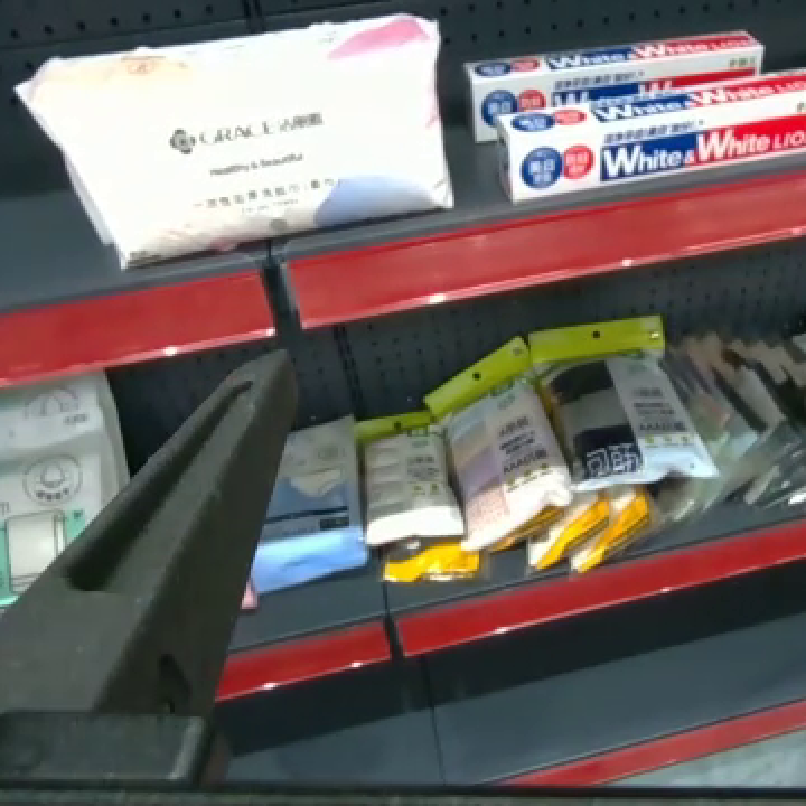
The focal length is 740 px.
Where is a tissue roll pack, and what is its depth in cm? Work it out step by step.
Position in the image: (249, 137)
Edges: (69, 165), (440, 117)
Span in pixels = √((440 − 69)² + (165 − 117)²) = 374 px
Actual span ≈ 19.9 cm
Distance = focal length × actual span ÷ span in pixels = 740 × 19.9 ÷ 374 = 39.4 cm
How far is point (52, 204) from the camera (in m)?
0.514
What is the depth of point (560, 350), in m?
0.864
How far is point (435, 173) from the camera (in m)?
0.444
